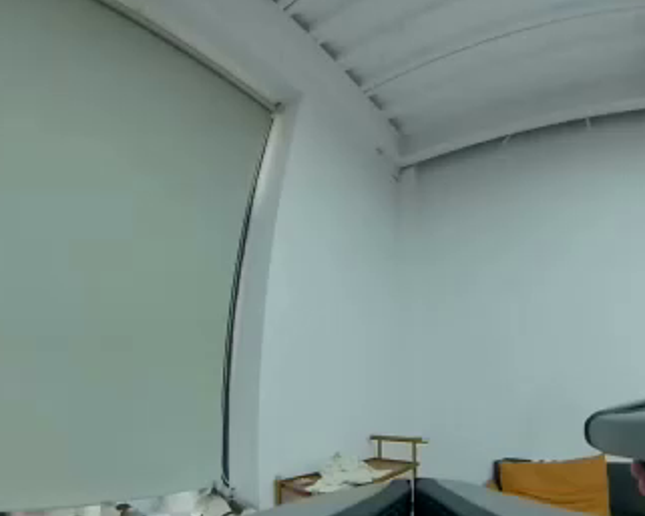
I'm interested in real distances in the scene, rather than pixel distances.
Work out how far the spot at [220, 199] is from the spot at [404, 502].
1.6 metres
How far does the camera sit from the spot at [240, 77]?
1.7 metres
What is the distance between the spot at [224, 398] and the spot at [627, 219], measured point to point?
2.4 metres
